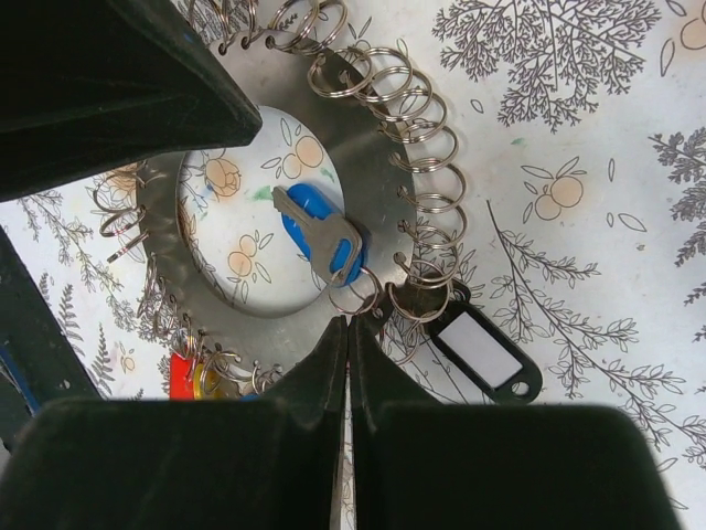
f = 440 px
Suppose a toss meant for the blue key near <319, 237> hit the black tag near <481, 353> instead. Did it go wide to the right or left of the target, as seen by the camera?
Right.
Tapping the blue key near <319, 237> on its left side as the camera sees it: will that move the blue key near <319, 237> away from the black tag near <481, 353>?
No.
In pixel coordinates with the origin at the top-left and y increasing downward, which has the larger y value: the black tag near <481, 353> or the blue key near <319, 237>?
The black tag.
In top-left-origin pixel coordinates, would checking whether the y of the blue key near <319, 237> exceeds the y of the black tag near <481, 353> return true?
No.
